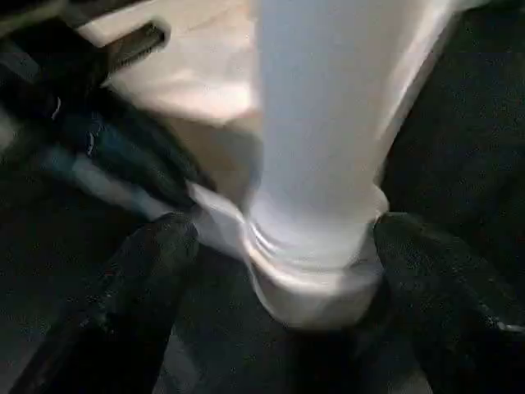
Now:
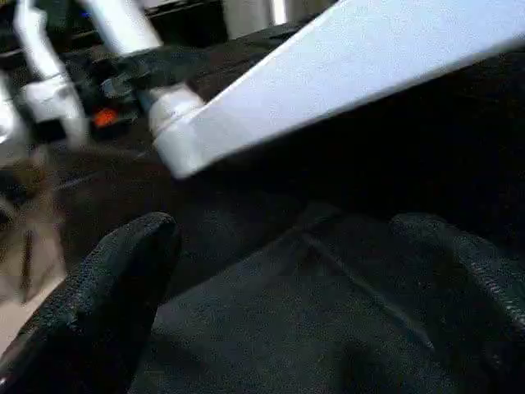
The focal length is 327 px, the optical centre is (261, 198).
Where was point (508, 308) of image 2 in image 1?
on the gripper
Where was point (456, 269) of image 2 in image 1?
on the gripper
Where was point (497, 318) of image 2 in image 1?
on the gripper
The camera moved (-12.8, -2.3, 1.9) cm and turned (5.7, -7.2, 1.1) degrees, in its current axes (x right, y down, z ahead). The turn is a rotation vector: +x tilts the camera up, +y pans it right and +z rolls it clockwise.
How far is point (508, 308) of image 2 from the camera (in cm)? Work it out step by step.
Same point in image 1: it moves with the camera, so can't triangulate
Estimated depth ~ 5.8 cm
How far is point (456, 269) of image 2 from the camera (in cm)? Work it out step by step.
Same point in image 1: it moves with the camera, so can't triangulate
Estimated depth ~ 6.9 cm
